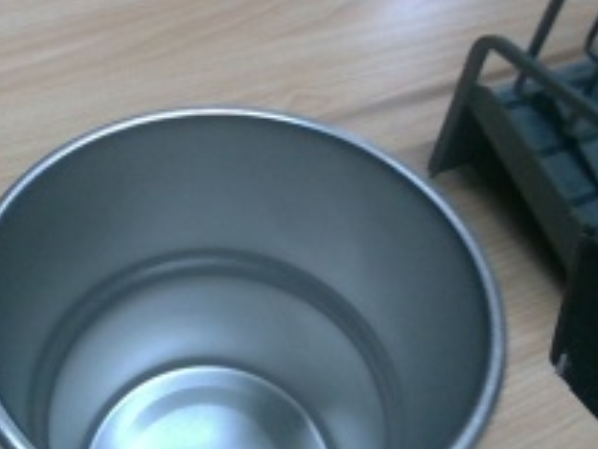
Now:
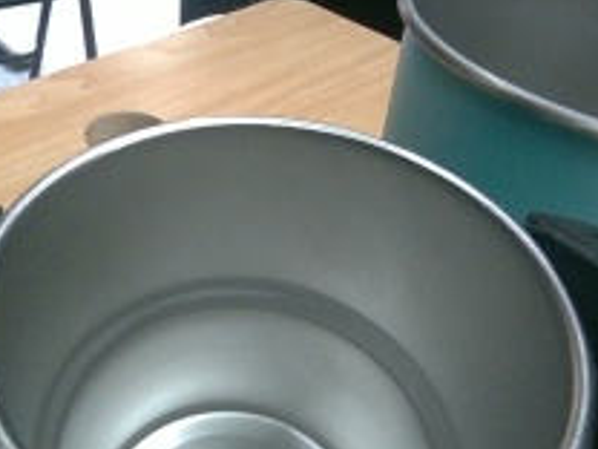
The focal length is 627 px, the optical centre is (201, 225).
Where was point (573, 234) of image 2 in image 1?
on the gripper
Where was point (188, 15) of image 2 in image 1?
out of view
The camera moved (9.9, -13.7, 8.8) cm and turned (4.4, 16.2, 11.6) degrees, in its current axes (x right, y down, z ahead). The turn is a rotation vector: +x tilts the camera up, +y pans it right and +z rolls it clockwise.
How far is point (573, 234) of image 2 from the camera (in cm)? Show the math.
In image 1: it moves with the camera, so can't triangulate
Depth by eye ≈ 8.6 cm
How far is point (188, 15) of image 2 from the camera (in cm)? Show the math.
In image 1: out of view, so can't triangulate
Depth by eye ≈ 141.1 cm
